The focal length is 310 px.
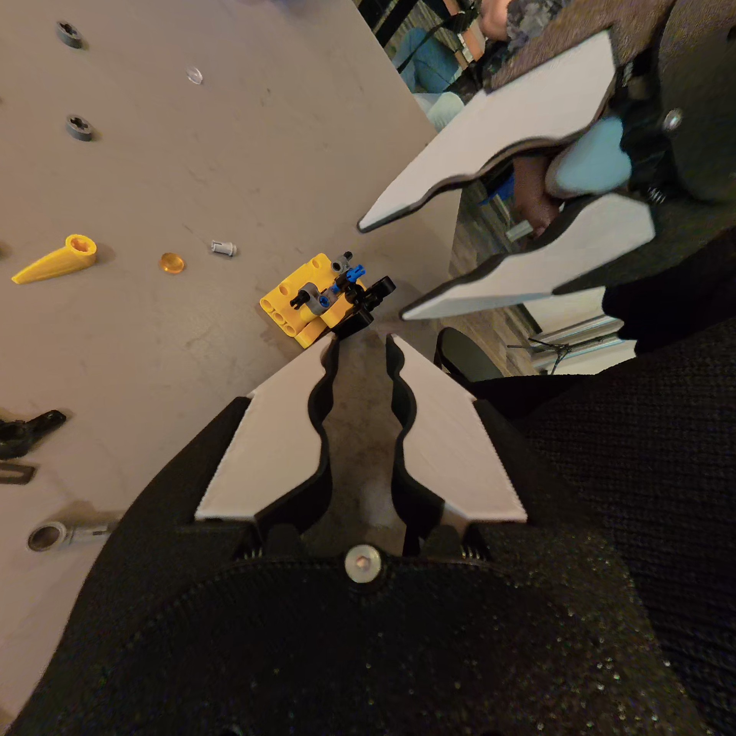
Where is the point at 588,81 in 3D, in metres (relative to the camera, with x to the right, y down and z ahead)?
(0.076, -0.099, 0.107)

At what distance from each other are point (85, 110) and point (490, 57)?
1558 mm

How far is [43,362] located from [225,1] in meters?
0.259

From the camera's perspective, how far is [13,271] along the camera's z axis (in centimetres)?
9.4

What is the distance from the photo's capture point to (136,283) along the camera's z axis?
116 millimetres

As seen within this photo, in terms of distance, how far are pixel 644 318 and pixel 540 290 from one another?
24.6 centimetres

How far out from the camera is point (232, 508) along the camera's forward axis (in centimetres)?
6.4

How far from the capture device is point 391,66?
383mm

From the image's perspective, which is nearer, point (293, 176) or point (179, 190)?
point (179, 190)

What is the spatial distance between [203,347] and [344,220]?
0.143 metres

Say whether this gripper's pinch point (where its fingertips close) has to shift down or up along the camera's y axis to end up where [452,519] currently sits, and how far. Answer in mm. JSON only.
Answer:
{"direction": "down", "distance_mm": 46}

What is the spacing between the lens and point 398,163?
31.1 centimetres

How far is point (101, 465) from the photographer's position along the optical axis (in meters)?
0.094

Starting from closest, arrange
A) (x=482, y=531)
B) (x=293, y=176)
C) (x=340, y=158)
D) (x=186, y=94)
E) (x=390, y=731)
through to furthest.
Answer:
(x=390, y=731)
(x=482, y=531)
(x=186, y=94)
(x=293, y=176)
(x=340, y=158)

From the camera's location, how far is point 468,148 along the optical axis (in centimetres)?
11.6

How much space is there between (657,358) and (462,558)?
0.212m

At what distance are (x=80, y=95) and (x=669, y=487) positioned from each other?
0.300 m

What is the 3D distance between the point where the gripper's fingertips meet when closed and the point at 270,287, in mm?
57

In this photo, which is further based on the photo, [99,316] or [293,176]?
[293,176]

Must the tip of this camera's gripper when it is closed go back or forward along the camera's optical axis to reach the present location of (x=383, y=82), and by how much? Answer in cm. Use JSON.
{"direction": "forward", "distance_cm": 19.5}

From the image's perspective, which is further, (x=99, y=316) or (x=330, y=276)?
(x=330, y=276)

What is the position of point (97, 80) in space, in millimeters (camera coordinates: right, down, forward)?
(-112, -120, 128)

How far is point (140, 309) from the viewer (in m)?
0.115

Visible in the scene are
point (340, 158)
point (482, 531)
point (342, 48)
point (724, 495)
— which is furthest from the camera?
point (342, 48)

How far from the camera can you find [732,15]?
0.095m

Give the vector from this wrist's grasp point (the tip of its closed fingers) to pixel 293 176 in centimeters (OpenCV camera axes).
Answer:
(-4.7, -10.6, 4.2)

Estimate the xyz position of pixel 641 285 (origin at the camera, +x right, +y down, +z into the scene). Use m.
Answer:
(0.245, -0.073, 0.276)
